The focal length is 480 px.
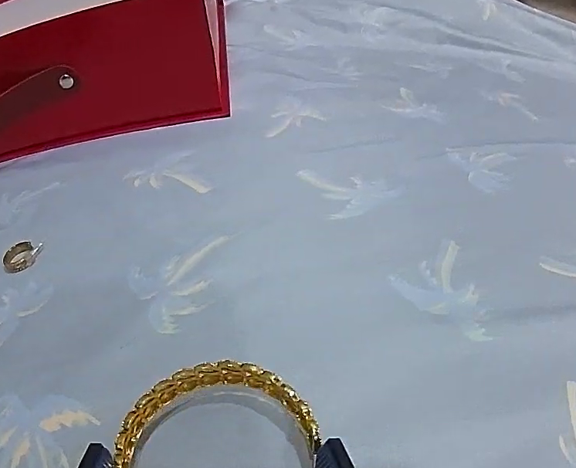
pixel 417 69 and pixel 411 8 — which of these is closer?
pixel 417 69

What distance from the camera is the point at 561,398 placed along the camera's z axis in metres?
0.14

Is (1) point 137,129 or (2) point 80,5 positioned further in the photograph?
(2) point 80,5

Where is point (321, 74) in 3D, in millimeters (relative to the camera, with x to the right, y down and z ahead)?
(29, -128, 369)

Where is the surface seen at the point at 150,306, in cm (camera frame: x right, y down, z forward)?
(-5.3, 2.7, 17.8)

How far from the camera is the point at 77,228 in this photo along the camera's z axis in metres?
0.22

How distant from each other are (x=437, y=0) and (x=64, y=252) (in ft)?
1.51

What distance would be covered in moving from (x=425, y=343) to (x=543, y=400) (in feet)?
0.15

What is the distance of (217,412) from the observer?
13.9cm

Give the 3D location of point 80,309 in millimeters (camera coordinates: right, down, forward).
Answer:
(-83, 28, 178)

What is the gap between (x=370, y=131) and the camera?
11.33 inches

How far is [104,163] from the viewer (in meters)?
0.28

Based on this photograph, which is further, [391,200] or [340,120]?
[340,120]

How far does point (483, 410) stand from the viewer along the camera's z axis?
0.449 feet

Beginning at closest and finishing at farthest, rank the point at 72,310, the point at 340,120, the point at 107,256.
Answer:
the point at 72,310, the point at 107,256, the point at 340,120

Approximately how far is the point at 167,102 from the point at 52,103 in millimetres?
77

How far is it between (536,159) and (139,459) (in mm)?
270

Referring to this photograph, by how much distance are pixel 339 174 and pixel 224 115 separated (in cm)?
10.4

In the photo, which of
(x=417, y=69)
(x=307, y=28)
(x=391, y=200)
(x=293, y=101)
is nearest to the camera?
(x=391, y=200)

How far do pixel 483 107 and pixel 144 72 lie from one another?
9.21 inches

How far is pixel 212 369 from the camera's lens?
0.472 ft

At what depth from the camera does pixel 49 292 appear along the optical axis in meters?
0.19

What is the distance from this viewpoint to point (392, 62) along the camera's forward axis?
1.279 feet
